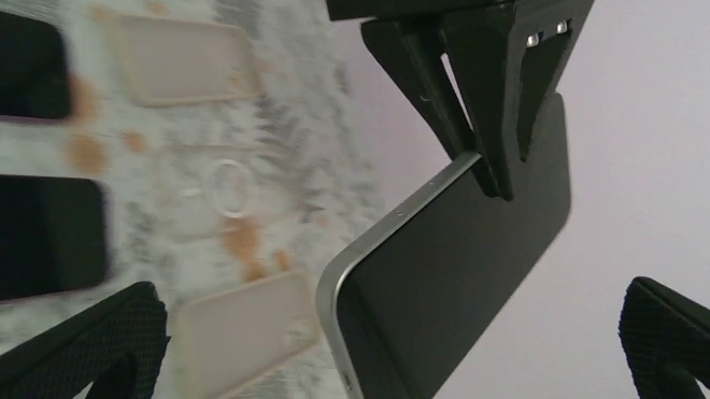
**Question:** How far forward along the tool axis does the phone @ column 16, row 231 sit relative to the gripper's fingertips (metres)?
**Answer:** 0.14 metres

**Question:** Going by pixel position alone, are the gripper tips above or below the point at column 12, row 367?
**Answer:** Above

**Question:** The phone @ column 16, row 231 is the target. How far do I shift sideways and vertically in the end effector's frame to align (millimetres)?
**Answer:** Left by 219 millimetres, down by 86 millimetres

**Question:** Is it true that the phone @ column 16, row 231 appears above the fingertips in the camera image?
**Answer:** Yes

